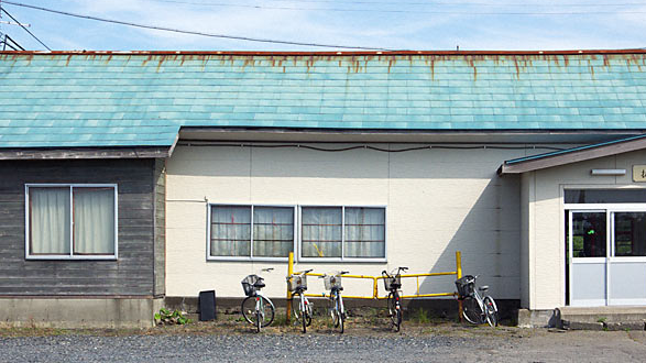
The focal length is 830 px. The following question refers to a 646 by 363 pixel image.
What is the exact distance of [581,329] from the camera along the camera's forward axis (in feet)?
42.2

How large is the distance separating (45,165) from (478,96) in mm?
7710

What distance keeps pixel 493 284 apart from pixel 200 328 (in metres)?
5.05

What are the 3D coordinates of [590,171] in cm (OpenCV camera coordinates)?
(437, -17, 1339)

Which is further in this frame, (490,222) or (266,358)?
(490,222)

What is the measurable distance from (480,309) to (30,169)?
7990 mm

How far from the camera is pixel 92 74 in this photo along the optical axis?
637 inches

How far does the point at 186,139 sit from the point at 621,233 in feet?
25.1

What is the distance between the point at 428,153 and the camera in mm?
14675

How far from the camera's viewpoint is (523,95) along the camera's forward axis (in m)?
15.1

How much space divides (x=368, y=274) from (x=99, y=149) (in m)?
5.03

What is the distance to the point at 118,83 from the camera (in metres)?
15.9

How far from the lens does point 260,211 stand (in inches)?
586

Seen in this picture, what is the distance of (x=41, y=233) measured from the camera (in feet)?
47.7

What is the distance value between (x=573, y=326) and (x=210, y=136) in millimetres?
6921

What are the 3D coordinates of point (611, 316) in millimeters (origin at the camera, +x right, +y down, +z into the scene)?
(4516, 2115, 12882)

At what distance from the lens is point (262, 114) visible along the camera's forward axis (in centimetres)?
1477

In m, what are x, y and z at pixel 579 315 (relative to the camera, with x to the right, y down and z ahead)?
(4.02, 2.10, 12.91)

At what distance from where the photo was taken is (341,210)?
579 inches

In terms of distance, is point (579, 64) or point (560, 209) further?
point (579, 64)

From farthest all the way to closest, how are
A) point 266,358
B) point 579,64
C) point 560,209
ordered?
point 579,64, point 560,209, point 266,358

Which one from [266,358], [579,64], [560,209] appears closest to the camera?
[266,358]

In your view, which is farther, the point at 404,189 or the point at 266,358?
the point at 404,189
